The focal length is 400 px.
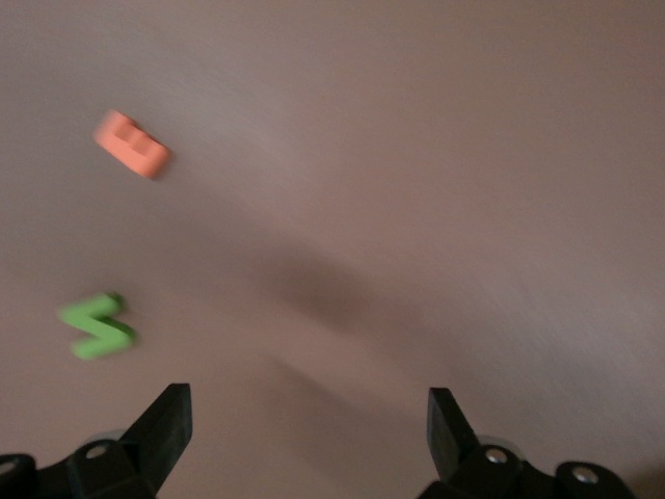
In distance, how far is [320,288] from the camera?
8.65 inches

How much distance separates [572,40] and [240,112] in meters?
0.17

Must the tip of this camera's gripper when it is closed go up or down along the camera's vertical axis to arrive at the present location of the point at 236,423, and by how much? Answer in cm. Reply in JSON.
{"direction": "down", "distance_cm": 3.4}

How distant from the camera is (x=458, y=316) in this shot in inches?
8.56

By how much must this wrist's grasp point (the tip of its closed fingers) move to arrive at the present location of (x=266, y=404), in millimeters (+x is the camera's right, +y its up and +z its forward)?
(-29, -23, 62)

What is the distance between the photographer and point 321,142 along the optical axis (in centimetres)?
21.3

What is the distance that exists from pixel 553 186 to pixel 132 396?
0.853 ft

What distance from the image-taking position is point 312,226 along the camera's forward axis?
0.712 ft

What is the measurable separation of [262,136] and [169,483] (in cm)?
20.6

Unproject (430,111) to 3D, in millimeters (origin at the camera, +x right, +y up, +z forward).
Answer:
(50, 74, 209)

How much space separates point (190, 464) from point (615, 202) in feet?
0.90

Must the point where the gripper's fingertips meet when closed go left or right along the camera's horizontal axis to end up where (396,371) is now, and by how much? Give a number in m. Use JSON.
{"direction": "right", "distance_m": 0.044}

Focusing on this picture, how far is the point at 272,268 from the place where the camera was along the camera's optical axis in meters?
0.22

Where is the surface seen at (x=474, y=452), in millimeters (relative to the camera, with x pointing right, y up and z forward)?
(38, -54, 109)

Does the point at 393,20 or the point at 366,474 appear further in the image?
the point at 366,474

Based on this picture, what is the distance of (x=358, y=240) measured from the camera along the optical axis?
0.710 feet

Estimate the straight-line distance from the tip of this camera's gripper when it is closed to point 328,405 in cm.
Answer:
6.5

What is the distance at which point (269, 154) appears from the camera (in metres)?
0.21

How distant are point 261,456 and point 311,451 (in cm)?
2.9

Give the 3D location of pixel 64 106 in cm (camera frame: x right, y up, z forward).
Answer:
(-14.8, 8.1, 21.8)

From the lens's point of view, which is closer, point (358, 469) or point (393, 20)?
point (393, 20)

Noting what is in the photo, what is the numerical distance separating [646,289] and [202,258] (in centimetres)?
23.9

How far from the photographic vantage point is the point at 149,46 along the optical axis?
21.3 centimetres

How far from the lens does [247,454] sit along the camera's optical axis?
230 mm
